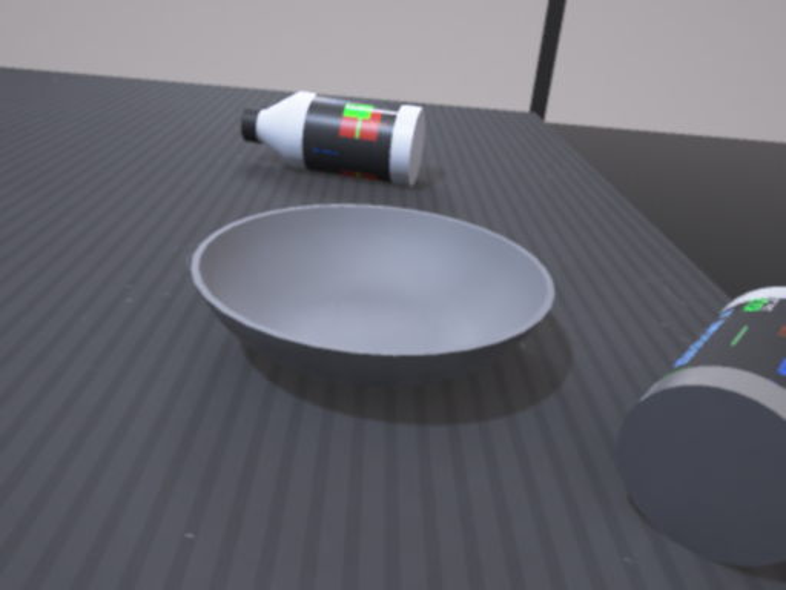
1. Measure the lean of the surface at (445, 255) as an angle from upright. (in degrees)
approximately 40 deg
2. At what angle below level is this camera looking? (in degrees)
approximately 26 deg
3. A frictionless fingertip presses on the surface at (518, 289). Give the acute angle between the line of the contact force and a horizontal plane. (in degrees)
approximately 34 deg
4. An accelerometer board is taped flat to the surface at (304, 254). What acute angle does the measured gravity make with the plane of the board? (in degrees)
approximately 44 deg
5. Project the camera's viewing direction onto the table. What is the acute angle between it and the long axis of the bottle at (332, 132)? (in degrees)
approximately 80 deg
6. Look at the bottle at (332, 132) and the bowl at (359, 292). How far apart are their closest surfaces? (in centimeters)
approximately 15.3 centimeters
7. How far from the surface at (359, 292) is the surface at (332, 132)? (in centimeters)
approximately 21.3 centimeters
